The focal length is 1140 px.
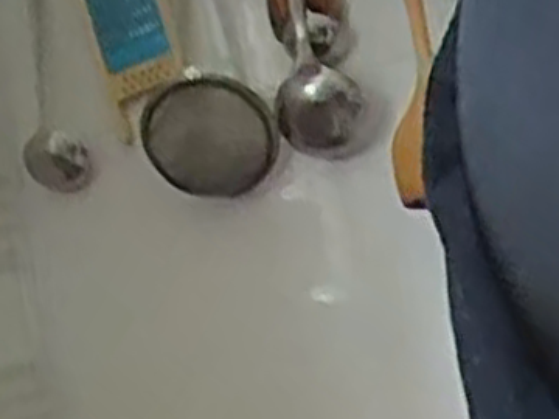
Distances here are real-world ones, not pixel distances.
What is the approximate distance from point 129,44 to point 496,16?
3.457 ft

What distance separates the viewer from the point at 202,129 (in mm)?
1210

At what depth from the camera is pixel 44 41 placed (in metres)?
1.32

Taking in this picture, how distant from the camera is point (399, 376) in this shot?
1.21 meters

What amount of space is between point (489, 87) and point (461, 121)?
14mm

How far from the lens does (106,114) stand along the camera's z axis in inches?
52.65

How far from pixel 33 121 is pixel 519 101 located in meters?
1.16

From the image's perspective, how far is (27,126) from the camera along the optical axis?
135.5 centimetres

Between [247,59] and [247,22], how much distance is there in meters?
0.05

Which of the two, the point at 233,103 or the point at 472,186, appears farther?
the point at 233,103

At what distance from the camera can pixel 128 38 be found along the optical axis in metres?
1.29

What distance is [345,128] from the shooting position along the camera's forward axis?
1.18 m

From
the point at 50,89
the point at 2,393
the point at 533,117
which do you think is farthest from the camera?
the point at 50,89

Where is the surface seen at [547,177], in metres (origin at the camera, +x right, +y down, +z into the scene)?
(0.060, -0.007, 0.256)

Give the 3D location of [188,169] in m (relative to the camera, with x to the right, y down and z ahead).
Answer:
(-0.094, -0.041, 1.181)

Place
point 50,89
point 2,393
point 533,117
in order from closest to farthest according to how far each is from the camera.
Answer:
1. point 533,117
2. point 2,393
3. point 50,89

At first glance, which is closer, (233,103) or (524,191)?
(524,191)

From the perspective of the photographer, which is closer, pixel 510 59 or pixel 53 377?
pixel 510 59

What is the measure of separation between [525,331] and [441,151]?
5.4 centimetres

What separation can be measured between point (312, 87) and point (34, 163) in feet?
1.09

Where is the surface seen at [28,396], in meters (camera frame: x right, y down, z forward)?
(-0.261, 0.195, 1.194)

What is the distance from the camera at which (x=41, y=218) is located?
129.8 centimetres

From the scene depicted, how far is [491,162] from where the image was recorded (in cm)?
27.6
